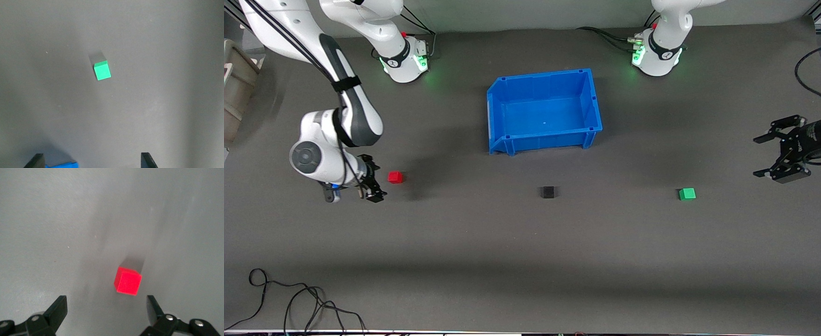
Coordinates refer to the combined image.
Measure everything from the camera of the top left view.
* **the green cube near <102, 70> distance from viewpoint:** 0.408 meters.
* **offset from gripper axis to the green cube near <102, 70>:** Right by 0.007 meters and up by 0.119 meters.
